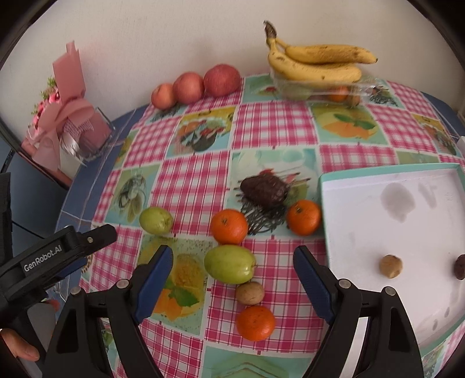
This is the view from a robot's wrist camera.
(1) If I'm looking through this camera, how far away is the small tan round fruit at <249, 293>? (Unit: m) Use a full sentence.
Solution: The camera sees the small tan round fruit at <249, 293> at a depth of 0.143 metres.
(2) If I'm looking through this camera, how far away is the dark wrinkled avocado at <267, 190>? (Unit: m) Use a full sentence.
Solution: The camera sees the dark wrinkled avocado at <267, 190> at a depth of 0.175 metres.
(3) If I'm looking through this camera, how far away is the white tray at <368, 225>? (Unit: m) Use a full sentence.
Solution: The camera sees the white tray at <368, 225> at a depth of 0.150 metres.
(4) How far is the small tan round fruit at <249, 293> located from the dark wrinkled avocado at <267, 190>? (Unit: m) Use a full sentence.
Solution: The Euclidean distance from the small tan round fruit at <249, 293> to the dark wrinkled avocado at <267, 190> measures 0.099 metres.
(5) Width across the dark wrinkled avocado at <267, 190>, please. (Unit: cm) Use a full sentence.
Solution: The width across the dark wrinkled avocado at <267, 190> works out to 3.5 centimetres.
